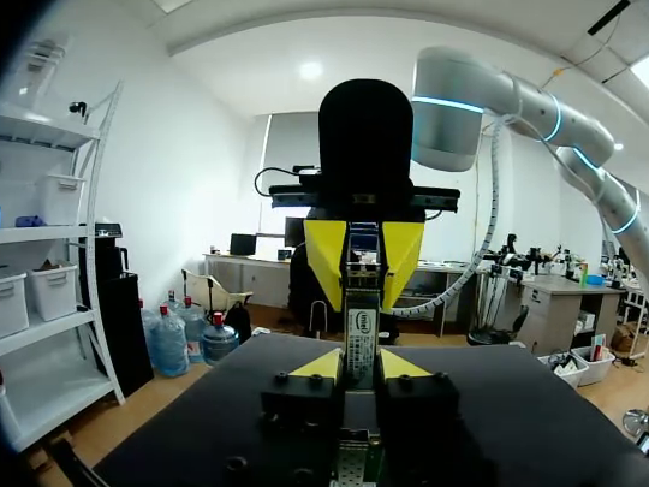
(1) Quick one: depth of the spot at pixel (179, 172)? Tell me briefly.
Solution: Maybe 6.8 ft.
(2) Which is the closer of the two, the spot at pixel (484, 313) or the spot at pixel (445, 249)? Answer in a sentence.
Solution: I'd say the spot at pixel (484, 313).
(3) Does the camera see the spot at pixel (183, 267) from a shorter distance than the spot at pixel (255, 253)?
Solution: yes
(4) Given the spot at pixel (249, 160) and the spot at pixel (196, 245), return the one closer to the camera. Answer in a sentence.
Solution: The spot at pixel (196, 245) sits closer.
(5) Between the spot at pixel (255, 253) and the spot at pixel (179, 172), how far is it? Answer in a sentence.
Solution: They're about 4.0 ft apart.
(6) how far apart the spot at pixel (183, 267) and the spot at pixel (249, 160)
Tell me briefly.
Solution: ~5.6 ft
